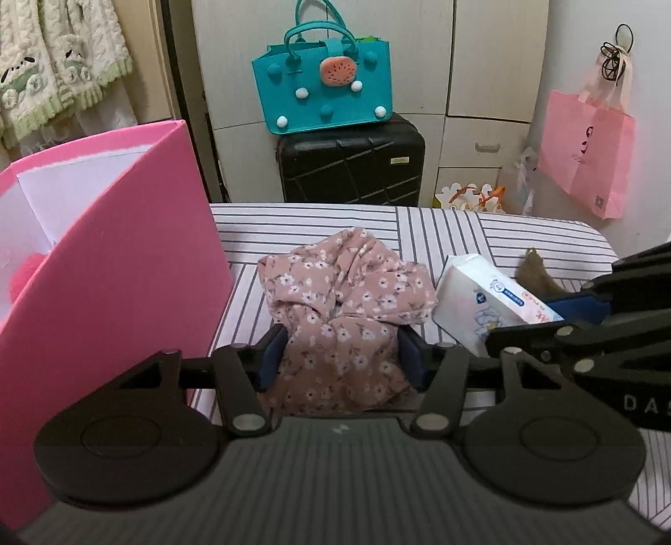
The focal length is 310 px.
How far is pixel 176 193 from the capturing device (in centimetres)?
12.3

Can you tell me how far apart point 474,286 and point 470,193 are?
3.297 ft

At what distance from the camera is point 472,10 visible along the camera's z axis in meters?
0.606

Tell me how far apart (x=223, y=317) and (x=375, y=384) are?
0.334ft

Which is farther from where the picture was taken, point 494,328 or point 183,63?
point 183,63

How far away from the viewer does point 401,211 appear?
250 mm

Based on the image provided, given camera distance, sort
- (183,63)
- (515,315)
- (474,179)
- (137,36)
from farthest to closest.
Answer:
(474,179), (183,63), (137,36), (515,315)

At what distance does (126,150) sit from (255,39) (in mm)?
724

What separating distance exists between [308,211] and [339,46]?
1.667ft

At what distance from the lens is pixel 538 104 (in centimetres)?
80.0

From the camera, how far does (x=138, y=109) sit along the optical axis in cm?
80.9

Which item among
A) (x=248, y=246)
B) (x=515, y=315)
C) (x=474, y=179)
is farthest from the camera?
(x=474, y=179)

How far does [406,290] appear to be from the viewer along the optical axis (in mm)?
144

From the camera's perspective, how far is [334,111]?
25.89 inches

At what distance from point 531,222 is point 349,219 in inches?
6.52

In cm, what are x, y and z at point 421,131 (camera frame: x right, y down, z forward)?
(25.6, -39.3, 88.5)

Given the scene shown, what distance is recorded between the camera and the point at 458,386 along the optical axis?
0.237 feet

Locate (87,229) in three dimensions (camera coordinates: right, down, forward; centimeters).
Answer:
(-7.7, -0.9, 7.3)

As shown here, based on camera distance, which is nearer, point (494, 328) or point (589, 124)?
point (494, 328)

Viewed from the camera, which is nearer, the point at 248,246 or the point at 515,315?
the point at 515,315

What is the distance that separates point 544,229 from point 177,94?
685 millimetres

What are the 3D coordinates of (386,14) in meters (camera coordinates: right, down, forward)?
(0.124, -0.638, 0.628)

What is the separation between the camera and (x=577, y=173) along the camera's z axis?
0.609m
